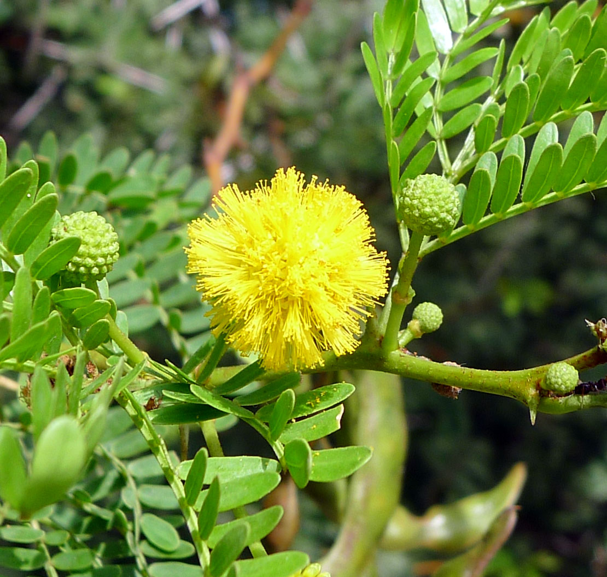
gripper opening for the yellow pom-pom flower (centimetres): 1.9
